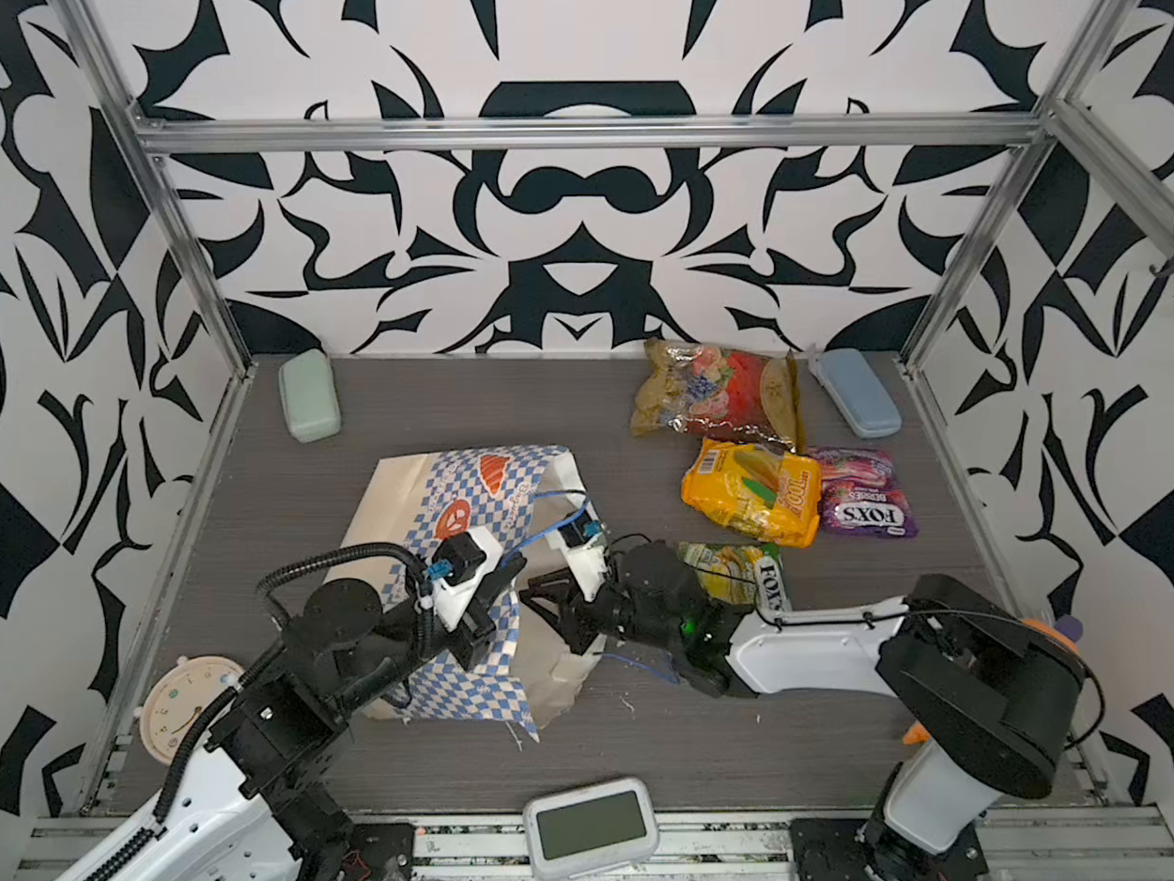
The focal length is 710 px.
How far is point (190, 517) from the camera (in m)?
1.096
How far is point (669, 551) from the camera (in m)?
0.687
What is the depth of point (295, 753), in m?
0.522
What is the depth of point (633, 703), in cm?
86.3
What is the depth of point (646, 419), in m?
1.117
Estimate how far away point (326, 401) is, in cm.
112.7
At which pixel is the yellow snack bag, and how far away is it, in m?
(774, 493), 0.989 m
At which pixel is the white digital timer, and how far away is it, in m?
(610, 825), 0.739 m
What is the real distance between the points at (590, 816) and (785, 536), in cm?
45.1
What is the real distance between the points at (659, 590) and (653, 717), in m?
0.268
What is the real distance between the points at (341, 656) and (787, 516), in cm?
65.6
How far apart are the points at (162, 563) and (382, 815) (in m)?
0.518
